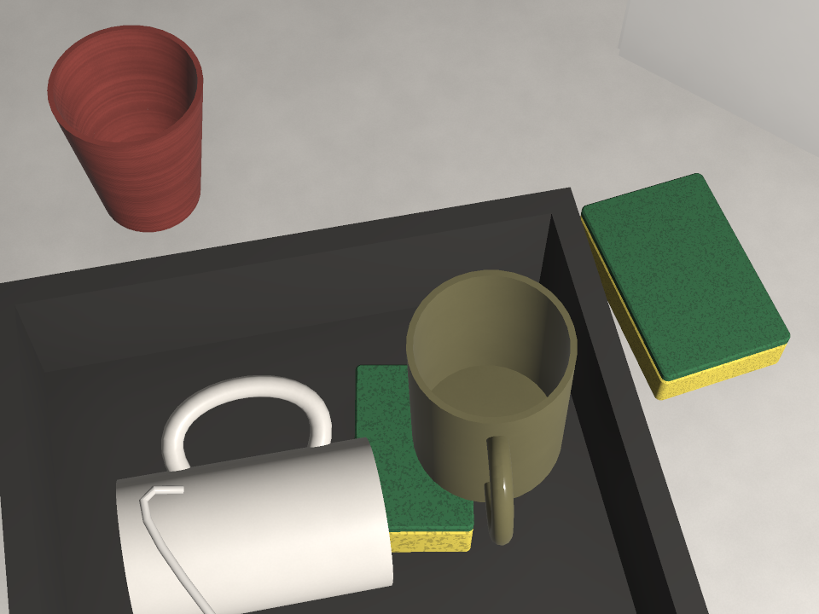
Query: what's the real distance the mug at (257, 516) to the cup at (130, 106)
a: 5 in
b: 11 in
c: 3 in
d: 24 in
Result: b: 11 in
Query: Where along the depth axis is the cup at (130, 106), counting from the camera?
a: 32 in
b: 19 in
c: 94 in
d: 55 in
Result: a: 32 in
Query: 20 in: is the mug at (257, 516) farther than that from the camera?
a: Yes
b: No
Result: a: Yes
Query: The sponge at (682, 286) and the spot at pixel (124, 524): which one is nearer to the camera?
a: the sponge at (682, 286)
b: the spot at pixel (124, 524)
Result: b: the spot at pixel (124, 524)
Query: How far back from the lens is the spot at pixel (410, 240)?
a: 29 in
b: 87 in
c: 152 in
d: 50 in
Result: a: 29 in
